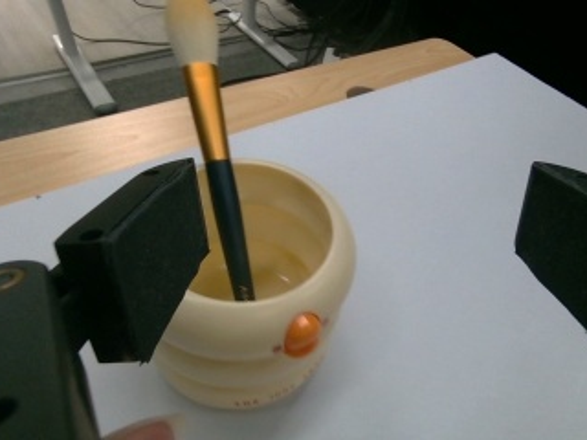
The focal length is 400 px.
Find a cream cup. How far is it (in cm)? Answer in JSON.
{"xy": [241, 351], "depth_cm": 14.9}
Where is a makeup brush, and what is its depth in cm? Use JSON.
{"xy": [191, 26], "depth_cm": 17.8}
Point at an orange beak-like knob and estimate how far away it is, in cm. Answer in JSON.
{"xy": [303, 334], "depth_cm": 15.1}
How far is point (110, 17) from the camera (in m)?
1.775
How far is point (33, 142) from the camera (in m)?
0.345
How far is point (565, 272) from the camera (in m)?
0.087
